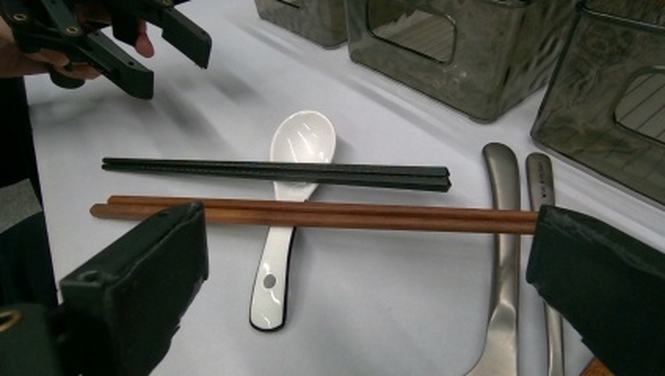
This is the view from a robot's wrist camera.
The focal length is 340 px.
Prompt: How far do you reckon the surface at (642,47) is from the brown chopsticks at pixel (330,213)?
Response: About 5.9 in

Prompt: How far do you reckon the surface at (435,36) is from the surface at (603,276)?
Response: About 8.9 in

Prompt: How far do you reckon the surface at (421,281) is from the surface at (617,202)?
Response: About 4.4 in

Prompt: How far do you reckon the surface at (221,320) is from the surface at (356,348)?
Response: About 2.5 in

